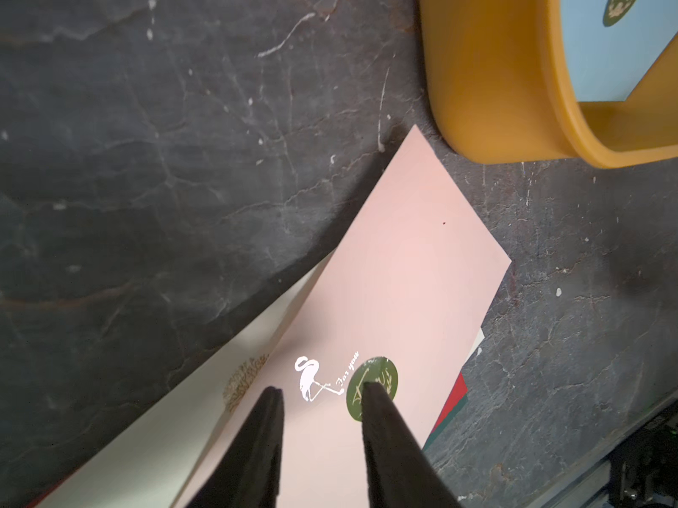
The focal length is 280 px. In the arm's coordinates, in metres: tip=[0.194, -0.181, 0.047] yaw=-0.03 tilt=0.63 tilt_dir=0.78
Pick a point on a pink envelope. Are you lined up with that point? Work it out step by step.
Pink envelope: pixel (401, 295)
Going straight down, the gripper lands at: (293, 369)
Offset right in the image ≈ 0.058 m
Offset up in the image ≈ 0.024 m
Image right, in the arm's axes = (cos(yaw), sin(yaw)) = (cos(-0.03), sin(-0.03)) = (1.000, -0.030)
Image up, in the arm's axes = (-sin(yaw), cos(yaw)) = (0.030, 1.000)
Move = offset right · image right + offset up · image up = 0.058 · (1.000, -0.030) + 0.024 · (0.030, 1.000) = (0.059, 0.022) m
Goal = tip + move = (0.194, -0.181) + (0.059, 0.022) = (0.253, -0.159) m
Distance to move = √(0.059² + 0.022²) = 0.063 m
Lined up (within 0.02 m)? 0.063 ≥ 0.02, so no
